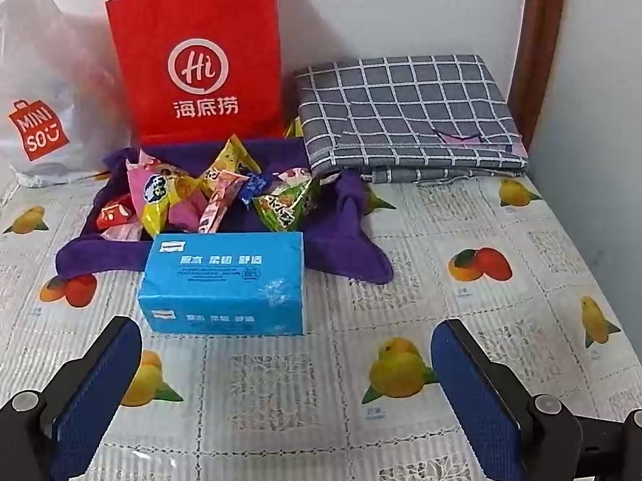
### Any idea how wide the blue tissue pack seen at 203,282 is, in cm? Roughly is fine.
10

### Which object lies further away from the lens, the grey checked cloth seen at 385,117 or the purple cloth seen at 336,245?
grey checked cloth

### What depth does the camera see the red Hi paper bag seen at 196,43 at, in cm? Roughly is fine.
47

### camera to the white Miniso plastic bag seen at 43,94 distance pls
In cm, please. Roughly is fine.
45

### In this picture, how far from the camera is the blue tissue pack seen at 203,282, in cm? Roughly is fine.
34

